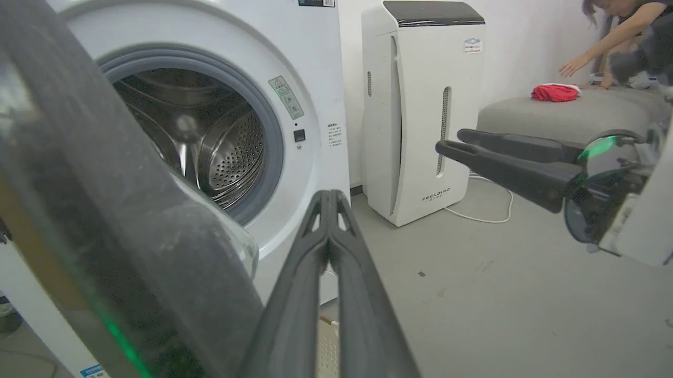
(1) How far is the red cloth at pixel 555,93 from where the picture was taken (m)? Number only.
Solution: 1.174
(2) Does pixel 331,159 or pixel 544,229 sit farther from the camera?
Solution: pixel 544,229
(3) Compare the depth of pixel 437,348 and pixel 281,66. Which is farther?
Solution: pixel 437,348
(4) Which is farther away in this picture, pixel 424,283 or pixel 222,79?
Solution: pixel 424,283
(5) How far is pixel 160,85 from where the picture was taken (m)? Number only.
Solution: 0.647
